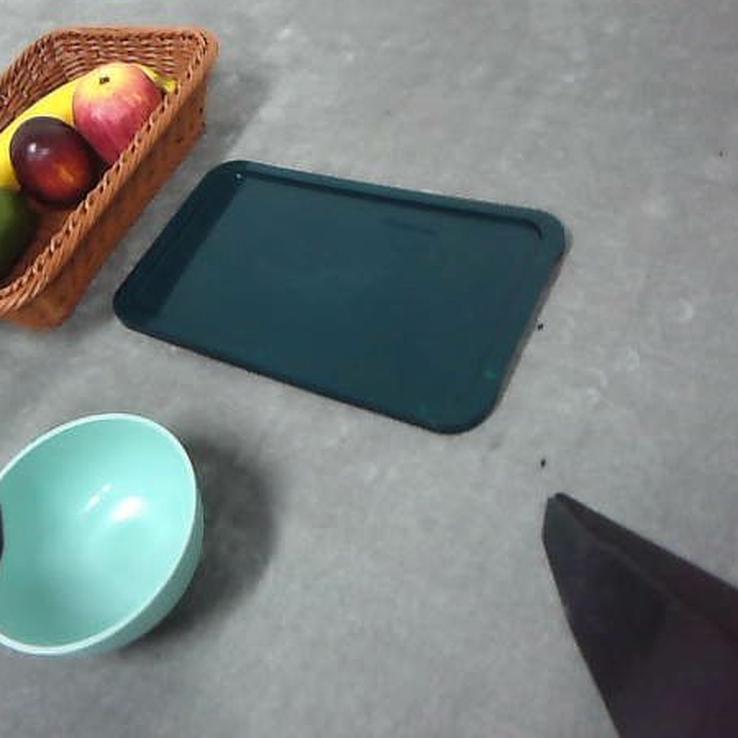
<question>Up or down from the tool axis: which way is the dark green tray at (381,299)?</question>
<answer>Down.</answer>
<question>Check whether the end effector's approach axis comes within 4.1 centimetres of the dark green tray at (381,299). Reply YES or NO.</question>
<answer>NO.</answer>
